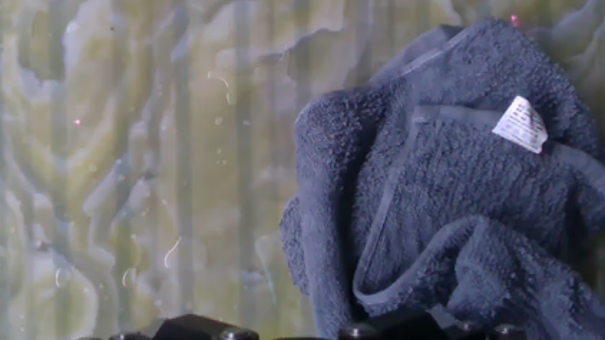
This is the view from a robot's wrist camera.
Question: What's the distance from my viewpoint to point (x=108, y=119)? Answer in a sentence.
Answer: The range from the camera to point (x=108, y=119) is 16.6 inches.

Question: Report the depth value at point (x=542, y=182). Answer in a sentence.
Answer: In camera coordinates, point (x=542, y=182) has a depth of 15.0 inches.

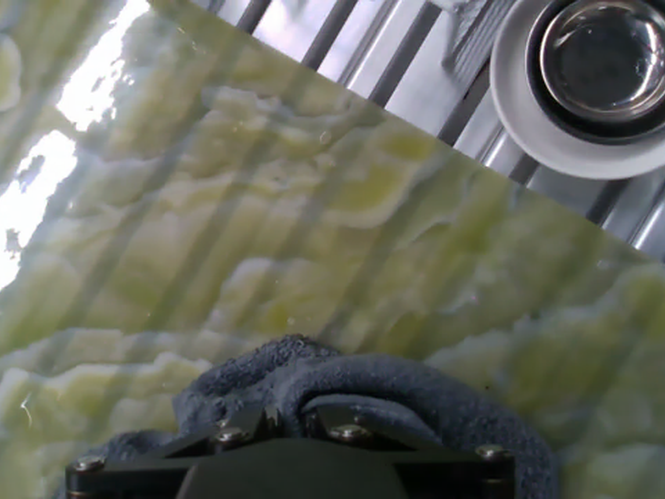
Question: What's the distance from my viewpoint to point (x=56, y=78)? Answer in a sentence.
Answer: The range from the camera to point (x=56, y=78) is 13.0 inches.

Question: Report the depth value at point (x=552, y=25). Answer in a sentence.
Answer: In camera coordinates, point (x=552, y=25) has a depth of 11.7 inches.

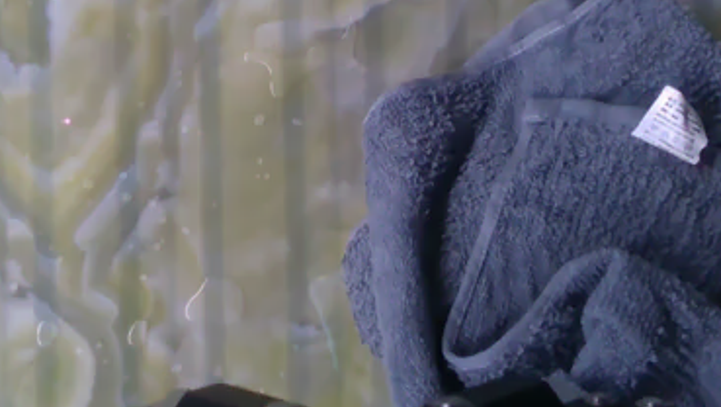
Question: What's the distance from my viewpoint to point (x=84, y=202)? Answer in a sentence.
Answer: The range from the camera to point (x=84, y=202) is 16.8 inches.

Question: Report the depth value at point (x=587, y=182). Answer in a sentence.
Answer: In camera coordinates, point (x=587, y=182) has a depth of 14.7 inches.

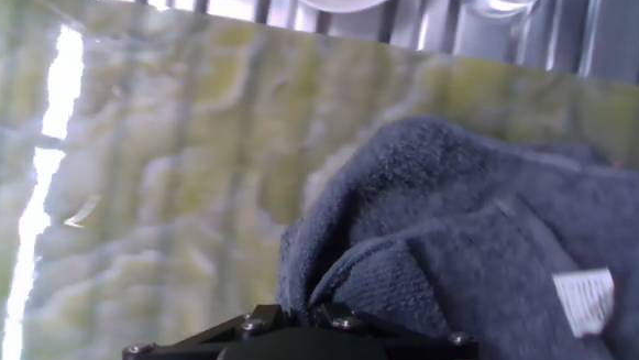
Question: What's the distance from my viewpoint to point (x=144, y=252)? Answer in a sentence.
Answer: The range from the camera to point (x=144, y=252) is 12.6 inches.

Question: Report the depth value at point (x=296, y=106). Answer in a sentence.
Answer: In camera coordinates, point (x=296, y=106) has a depth of 12.4 inches.

